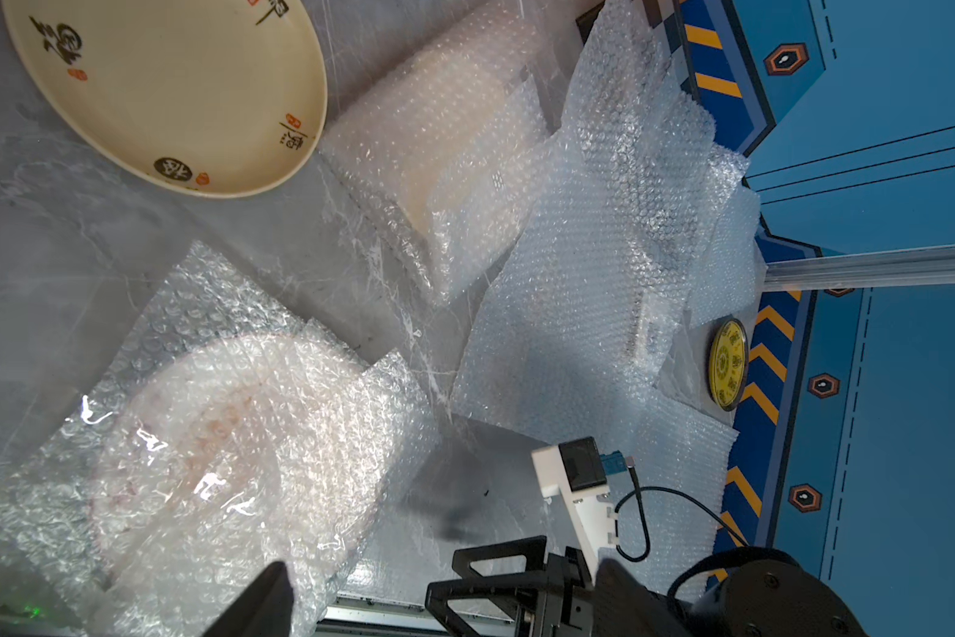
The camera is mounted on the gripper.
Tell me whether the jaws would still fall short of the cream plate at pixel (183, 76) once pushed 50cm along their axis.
nope
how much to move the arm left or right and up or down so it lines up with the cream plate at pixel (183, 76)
left: 15.1cm; up: 11.3cm
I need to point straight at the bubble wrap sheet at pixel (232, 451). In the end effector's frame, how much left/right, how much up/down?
left: 12.4cm; down: 7.0cm
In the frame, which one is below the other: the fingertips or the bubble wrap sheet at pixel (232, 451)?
the fingertips
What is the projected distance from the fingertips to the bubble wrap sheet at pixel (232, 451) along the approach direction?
12.6cm
